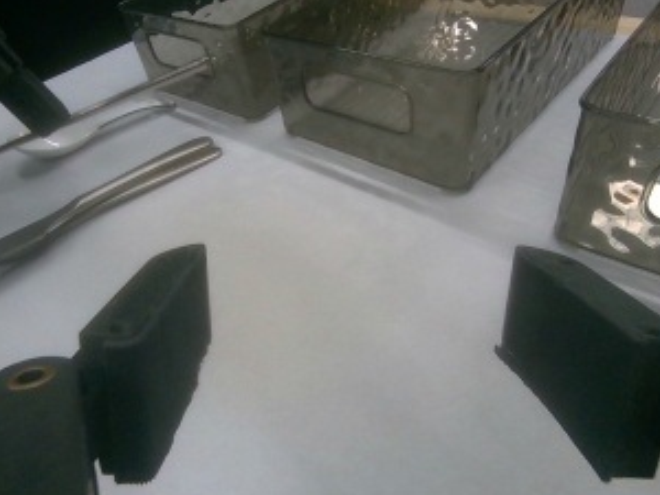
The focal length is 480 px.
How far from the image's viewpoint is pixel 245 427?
0.649 ft

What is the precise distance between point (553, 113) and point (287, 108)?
186mm

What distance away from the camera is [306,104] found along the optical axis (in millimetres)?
322

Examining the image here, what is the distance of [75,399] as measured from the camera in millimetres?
59

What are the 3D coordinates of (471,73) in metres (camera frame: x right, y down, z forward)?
(0.069, -0.084, 0.232)

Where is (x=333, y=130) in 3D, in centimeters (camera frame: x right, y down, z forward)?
(0.2, -7.8, 32.1)

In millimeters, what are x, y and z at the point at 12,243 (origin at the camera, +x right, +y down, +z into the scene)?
(-199, -3, 291)

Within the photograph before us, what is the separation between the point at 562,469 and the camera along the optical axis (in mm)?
174

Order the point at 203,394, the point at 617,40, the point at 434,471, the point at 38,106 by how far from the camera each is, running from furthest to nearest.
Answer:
1. the point at 617,40
2. the point at 38,106
3. the point at 203,394
4. the point at 434,471

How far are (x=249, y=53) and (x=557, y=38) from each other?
20.5cm

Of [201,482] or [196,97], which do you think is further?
[196,97]

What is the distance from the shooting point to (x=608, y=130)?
0.197 metres

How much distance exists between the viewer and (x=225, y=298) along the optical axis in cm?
25.0

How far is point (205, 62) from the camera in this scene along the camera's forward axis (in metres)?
0.367

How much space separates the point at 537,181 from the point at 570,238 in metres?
0.057

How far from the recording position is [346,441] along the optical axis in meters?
0.189

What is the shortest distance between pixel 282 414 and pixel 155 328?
143 millimetres

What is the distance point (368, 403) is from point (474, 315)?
0.066 meters

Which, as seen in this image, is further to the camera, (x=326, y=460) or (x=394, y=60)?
(x=394, y=60)

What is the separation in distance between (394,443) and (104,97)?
417 millimetres

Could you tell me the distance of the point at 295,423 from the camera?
19.7cm

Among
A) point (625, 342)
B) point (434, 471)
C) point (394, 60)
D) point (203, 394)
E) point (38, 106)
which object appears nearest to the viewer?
point (625, 342)
